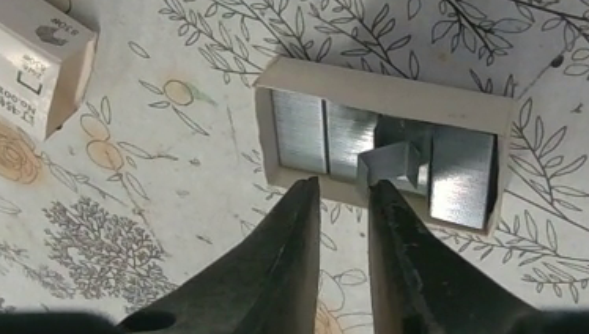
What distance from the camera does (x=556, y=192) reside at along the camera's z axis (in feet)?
0.496

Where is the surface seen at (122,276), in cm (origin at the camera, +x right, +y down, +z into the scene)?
(-6.0, 3.8, 24.8)

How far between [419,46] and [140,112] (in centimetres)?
8.4

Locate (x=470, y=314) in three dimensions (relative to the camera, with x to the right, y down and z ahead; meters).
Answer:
(0.019, 0.016, 0.075)

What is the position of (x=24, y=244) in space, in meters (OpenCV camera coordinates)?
(-0.099, 0.028, 0.263)

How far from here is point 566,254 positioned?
161mm

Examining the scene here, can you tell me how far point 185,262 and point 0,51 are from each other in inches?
3.53

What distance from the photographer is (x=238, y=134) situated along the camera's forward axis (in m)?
0.180

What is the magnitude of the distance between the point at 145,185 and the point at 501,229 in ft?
0.346

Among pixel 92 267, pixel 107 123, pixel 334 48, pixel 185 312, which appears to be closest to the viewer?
pixel 185 312

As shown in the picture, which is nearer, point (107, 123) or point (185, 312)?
point (185, 312)

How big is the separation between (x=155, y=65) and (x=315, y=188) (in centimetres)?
6.3

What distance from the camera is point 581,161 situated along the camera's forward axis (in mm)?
143

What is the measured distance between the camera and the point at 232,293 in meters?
0.086

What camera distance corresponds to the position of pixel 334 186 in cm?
16.0

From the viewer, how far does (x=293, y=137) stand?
157 mm

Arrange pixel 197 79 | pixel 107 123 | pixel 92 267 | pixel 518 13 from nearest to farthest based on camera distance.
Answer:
pixel 518 13 → pixel 197 79 → pixel 107 123 → pixel 92 267

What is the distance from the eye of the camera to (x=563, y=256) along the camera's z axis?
6.38 inches

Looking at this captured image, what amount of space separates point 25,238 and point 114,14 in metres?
0.120

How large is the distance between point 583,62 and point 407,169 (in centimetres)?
4.2

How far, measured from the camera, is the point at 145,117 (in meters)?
0.190

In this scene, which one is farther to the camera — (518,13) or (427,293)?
(518,13)

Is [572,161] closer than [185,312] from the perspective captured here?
No
